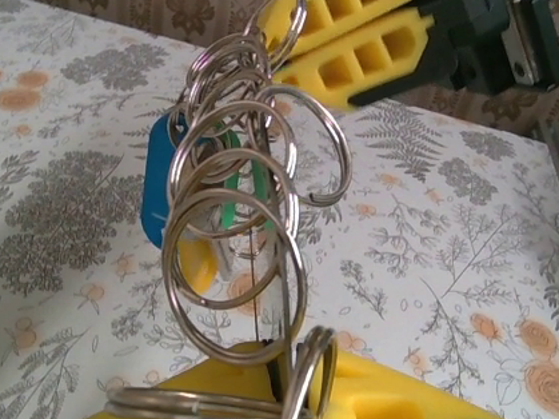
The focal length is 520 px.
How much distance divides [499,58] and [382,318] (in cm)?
21.4

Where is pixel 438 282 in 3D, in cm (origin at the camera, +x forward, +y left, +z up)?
(39.7, -12.0, -5.5)

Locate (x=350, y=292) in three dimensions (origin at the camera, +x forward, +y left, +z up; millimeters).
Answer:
(373, -50, -59)

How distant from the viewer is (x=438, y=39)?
16.9 cm

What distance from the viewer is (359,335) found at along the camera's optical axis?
0.345 metres

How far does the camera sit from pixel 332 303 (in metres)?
0.362

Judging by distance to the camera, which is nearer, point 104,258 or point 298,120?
point 104,258

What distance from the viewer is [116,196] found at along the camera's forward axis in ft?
1.330

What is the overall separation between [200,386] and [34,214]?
342mm

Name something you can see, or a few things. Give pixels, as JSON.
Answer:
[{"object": "keyring", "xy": [246, 207]}, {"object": "blue-headed key", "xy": [159, 184]}]

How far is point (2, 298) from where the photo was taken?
12.54 inches

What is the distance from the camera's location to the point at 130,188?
1.361 feet

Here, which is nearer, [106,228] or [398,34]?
[398,34]

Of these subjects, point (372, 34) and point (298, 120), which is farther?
point (298, 120)

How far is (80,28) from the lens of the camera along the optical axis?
0.617m

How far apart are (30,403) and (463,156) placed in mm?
449

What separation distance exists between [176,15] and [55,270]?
0.456 metres

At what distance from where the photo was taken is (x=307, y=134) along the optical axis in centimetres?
52.5
